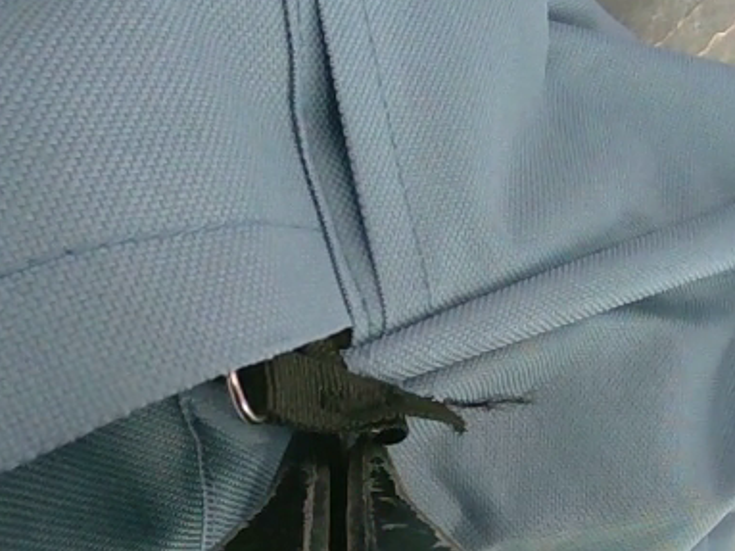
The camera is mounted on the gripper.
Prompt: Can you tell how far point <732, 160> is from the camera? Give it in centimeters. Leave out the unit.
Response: 20.0

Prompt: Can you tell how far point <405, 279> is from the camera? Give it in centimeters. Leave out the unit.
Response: 13.6

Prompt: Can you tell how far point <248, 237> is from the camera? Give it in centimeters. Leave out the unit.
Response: 10.7

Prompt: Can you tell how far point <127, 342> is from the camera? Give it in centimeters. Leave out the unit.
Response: 9.1

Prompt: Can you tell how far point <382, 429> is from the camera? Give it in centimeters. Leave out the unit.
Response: 13.6

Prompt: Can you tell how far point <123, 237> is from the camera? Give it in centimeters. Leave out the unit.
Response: 9.3

